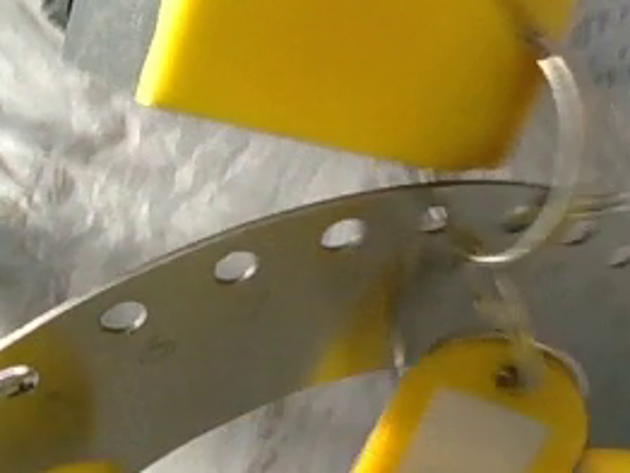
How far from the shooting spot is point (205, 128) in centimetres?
64.0

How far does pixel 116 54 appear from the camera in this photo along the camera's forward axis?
11.0cm

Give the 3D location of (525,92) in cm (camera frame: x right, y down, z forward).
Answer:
(2.0, -1.4, 8.8)

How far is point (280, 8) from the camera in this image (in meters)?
0.088

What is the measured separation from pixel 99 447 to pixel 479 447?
4.2cm

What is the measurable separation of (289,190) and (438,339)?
0.526 meters

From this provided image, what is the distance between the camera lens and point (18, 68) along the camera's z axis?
61.2 cm

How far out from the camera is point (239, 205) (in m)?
0.602

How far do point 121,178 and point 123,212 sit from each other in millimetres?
28

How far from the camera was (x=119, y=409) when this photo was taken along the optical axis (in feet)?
0.338

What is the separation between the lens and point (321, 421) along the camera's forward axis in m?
0.513

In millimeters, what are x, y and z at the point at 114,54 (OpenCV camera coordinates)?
(-24, -22, 111)

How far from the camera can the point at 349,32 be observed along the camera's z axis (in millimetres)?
88

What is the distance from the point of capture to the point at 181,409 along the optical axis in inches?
4.17

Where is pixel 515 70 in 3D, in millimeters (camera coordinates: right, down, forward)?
(19, -16, 87)
